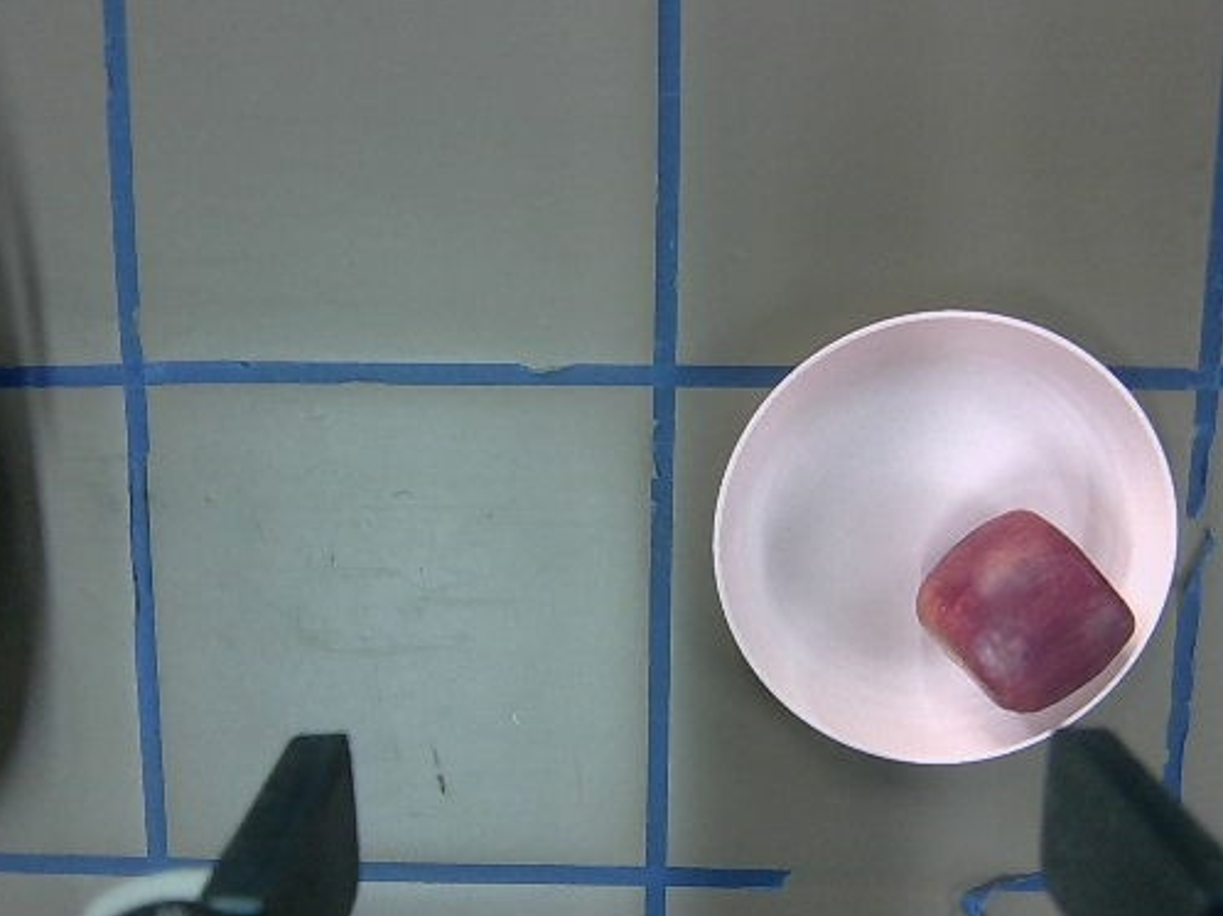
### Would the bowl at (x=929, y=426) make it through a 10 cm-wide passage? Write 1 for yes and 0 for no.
0

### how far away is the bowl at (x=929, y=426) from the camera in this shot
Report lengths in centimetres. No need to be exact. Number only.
51

